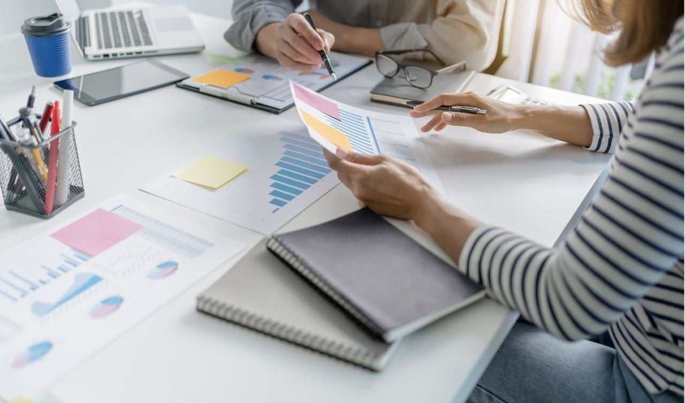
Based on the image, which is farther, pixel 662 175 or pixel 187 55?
pixel 187 55

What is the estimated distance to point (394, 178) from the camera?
81cm

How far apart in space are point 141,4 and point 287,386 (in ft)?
5.05

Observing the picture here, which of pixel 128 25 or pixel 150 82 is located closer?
pixel 150 82

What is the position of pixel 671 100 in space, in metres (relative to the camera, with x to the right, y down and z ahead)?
(0.33, -0.10, 0.56)

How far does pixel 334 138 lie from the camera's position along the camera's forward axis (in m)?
0.95

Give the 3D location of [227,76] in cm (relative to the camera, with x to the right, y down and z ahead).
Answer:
(-27, -29, 131)

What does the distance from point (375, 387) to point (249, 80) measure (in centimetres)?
90

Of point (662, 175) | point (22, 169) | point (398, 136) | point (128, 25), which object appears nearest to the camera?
point (662, 175)

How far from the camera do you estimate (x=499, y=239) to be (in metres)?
0.69

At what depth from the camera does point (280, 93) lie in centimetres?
123

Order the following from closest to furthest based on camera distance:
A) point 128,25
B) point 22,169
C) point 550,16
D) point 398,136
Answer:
point 22,169 < point 398,136 < point 128,25 < point 550,16

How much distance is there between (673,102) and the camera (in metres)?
0.56

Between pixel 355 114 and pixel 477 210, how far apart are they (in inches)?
14.3

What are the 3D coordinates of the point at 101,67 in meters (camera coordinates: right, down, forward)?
(-0.58, -0.32, 1.37)

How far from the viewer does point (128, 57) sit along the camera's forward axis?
1.42m

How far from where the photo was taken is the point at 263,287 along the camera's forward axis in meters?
0.68

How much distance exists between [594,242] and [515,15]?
176cm

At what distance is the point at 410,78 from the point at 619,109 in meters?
0.45

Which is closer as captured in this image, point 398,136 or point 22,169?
point 22,169

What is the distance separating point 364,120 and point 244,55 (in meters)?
0.51

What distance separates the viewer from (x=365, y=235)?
759mm

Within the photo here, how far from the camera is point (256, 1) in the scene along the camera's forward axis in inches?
59.1
